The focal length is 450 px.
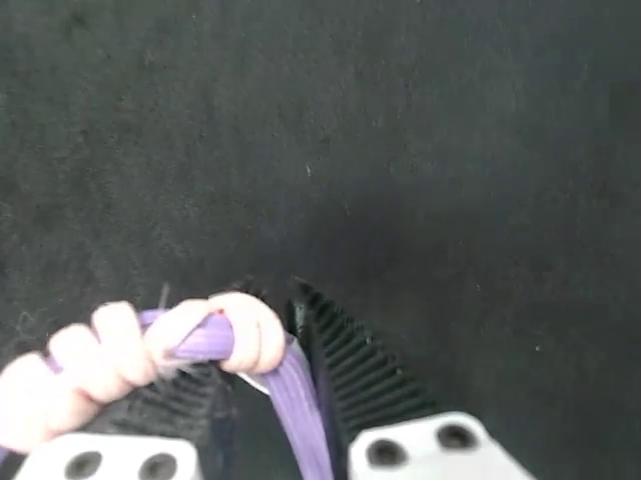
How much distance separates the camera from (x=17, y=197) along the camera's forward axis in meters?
0.151

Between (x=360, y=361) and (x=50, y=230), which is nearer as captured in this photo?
(x=360, y=361)

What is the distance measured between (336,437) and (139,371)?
0.045 meters

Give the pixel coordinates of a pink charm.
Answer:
(120, 340)

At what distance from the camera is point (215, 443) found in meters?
0.088

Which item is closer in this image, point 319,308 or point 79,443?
point 79,443

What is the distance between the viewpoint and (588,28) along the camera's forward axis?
15.0cm

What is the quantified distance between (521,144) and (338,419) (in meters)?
0.113

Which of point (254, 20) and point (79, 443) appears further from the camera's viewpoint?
point (254, 20)

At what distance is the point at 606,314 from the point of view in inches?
6.62

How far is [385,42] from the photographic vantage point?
14.7 cm

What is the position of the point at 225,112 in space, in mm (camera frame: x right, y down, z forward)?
(-29, -40, 147)

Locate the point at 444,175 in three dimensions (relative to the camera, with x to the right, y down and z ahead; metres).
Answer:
(0.044, -0.020, 0.153)

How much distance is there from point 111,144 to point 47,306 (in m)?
0.061

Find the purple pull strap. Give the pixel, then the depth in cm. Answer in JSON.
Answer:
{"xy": [296, 395], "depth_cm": 11.4}

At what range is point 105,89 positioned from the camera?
0.144m

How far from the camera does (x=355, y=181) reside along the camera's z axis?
0.499ft

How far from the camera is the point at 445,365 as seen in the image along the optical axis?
0.164 m
